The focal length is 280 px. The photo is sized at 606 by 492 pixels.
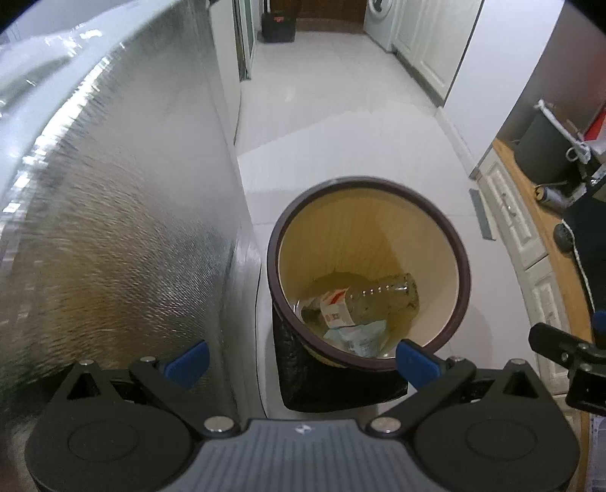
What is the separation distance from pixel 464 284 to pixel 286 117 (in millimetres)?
1171

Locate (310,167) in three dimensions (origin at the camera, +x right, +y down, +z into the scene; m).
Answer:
(0.029, -0.420, 1.037)

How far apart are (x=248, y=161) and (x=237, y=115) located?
289 mm

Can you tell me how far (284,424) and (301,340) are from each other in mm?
227

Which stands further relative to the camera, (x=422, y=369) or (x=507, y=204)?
(x=507, y=204)

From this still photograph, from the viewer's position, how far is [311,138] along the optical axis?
1104 mm

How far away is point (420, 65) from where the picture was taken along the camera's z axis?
1260 mm

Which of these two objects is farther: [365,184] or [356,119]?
[356,119]

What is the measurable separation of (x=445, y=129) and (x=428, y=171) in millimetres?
378

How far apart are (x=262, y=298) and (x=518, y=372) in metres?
0.73

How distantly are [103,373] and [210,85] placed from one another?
1.234 feet

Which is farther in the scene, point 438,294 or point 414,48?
point 414,48

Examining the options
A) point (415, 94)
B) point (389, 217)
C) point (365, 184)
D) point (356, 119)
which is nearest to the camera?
point (365, 184)

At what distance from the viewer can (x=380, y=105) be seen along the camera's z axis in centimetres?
124.6

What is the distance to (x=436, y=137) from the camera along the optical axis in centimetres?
116.9

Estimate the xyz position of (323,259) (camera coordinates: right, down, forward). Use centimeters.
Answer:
(3.8, -2.9, 49.8)

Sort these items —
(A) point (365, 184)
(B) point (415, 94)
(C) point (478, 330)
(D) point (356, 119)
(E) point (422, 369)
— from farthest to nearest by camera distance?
1. (B) point (415, 94)
2. (D) point (356, 119)
3. (C) point (478, 330)
4. (A) point (365, 184)
5. (E) point (422, 369)

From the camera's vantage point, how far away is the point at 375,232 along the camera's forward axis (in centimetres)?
43.0

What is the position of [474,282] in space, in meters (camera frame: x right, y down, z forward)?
(0.612, 0.023, 0.873)

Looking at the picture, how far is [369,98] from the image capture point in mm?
1265

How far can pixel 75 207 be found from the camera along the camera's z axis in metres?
0.08

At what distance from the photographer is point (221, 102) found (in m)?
0.39

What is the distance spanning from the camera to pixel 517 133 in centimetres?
78.1
